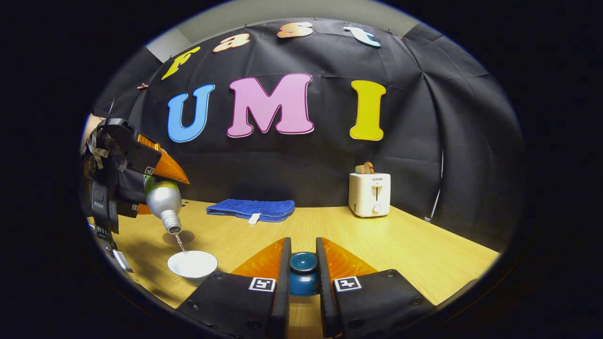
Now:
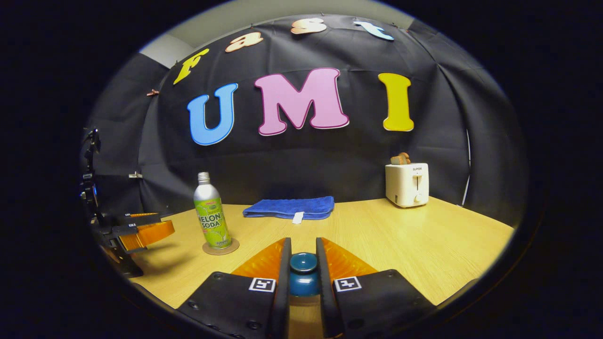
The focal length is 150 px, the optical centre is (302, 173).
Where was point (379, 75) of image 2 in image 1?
[353, 82]
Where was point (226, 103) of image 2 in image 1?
[202, 103]
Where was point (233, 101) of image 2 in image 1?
[208, 102]
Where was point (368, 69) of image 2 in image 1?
[343, 76]
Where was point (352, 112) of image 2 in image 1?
[319, 118]
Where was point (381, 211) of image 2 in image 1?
[338, 219]
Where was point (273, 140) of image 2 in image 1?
[240, 141]
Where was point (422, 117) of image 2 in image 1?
[393, 127]
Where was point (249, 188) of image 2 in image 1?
[215, 187]
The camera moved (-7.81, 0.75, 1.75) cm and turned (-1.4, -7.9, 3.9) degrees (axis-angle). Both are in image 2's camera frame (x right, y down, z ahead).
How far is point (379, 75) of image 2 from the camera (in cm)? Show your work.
In image 1: (353, 82)
Lens distortion: too large to triangulate
Estimated depth ≈ 47.5 cm
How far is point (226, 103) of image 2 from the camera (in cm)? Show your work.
In image 1: (202, 103)
Lens distortion: too large to triangulate
Estimated depth ≈ 58.7 cm
